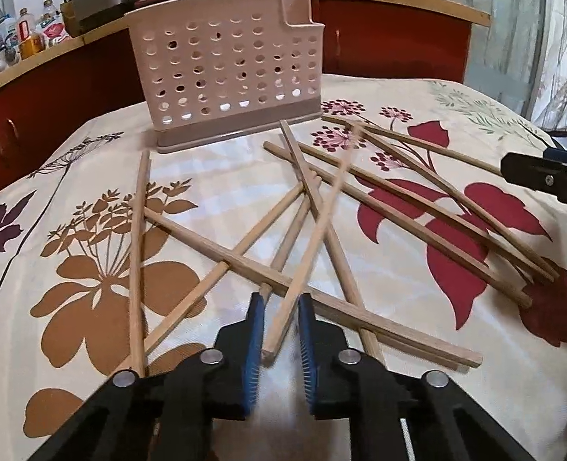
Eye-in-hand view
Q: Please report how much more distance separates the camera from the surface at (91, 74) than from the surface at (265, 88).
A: 40.9 cm
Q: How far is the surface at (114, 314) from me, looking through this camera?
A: 13.5 cm
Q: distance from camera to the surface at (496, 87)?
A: 108.5 cm
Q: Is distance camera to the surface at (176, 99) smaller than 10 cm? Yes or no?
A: no
